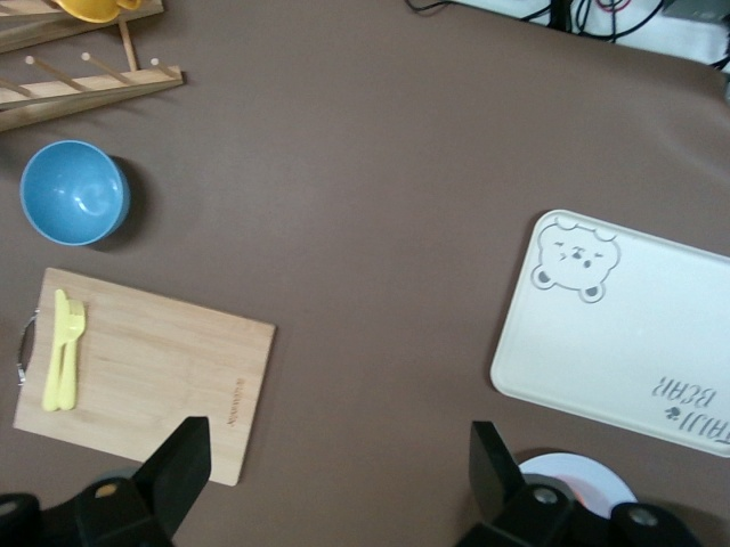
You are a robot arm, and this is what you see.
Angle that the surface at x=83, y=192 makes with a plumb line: 79°
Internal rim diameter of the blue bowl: 12.4 cm
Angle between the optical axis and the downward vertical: 3°
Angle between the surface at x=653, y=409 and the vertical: 90°
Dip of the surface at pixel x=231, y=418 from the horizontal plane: 1°
